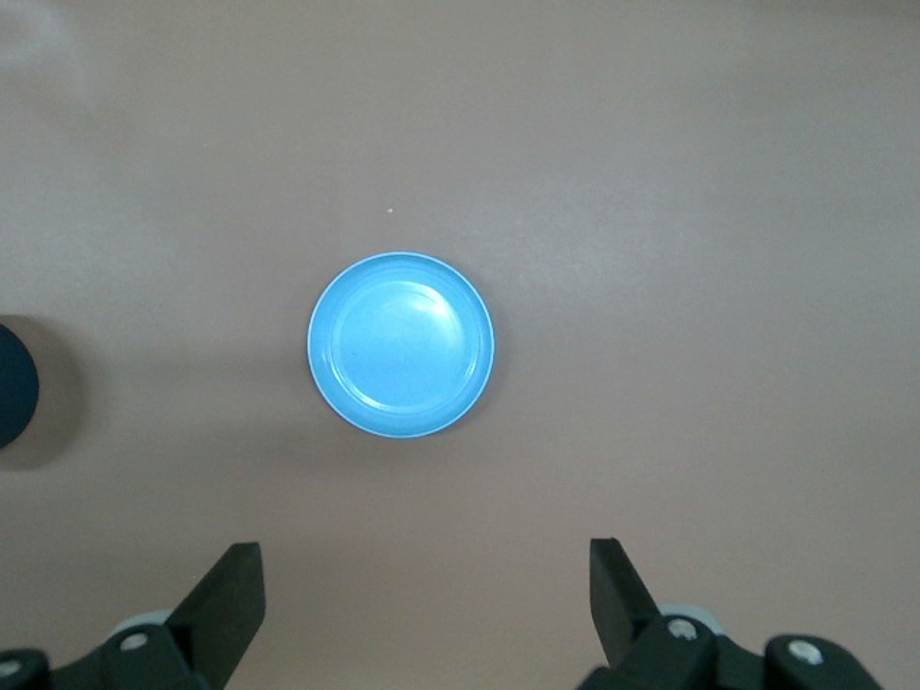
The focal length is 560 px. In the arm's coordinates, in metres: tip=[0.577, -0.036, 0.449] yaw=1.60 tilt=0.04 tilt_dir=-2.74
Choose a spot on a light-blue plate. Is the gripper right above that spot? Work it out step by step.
Light-blue plate: pixel (400, 338)
Going straight down, the gripper lands at: (456, 371)
Error right in the image ≈ -0.059 m
Error up in the image ≈ 0.037 m
Image right, in the arm's axes = (cos(yaw), sin(yaw)) = (cos(1.60), sin(1.60)) = (-0.029, 1.000)
Image up, in the arm's axes = (-sin(yaw), cos(yaw)) = (-1.000, -0.029)
Move = error right · image right + error up · image up = -0.059 · (-0.029, 1.000) + 0.037 · (-1.000, -0.029) = (-0.035, -0.060) m
Goal = tip + move = (0.577, -0.036) + (-0.035, -0.060) = (0.542, -0.096) m
Length of the move = √((-0.035)² + (-0.060)²) = 0.069 m
Lined up (within 0.02 m)? 0.069 ≥ 0.02, so no
